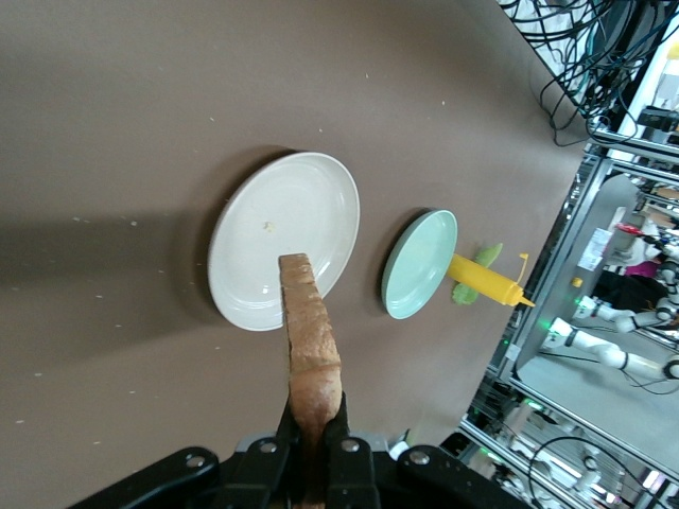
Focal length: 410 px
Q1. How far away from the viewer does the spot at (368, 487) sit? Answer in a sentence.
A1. That's 9.2 cm.

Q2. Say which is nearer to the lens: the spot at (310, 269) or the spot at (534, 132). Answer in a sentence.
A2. The nearer one is the spot at (310, 269).

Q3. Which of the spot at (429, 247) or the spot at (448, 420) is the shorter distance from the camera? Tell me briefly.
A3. Going with the spot at (429, 247).

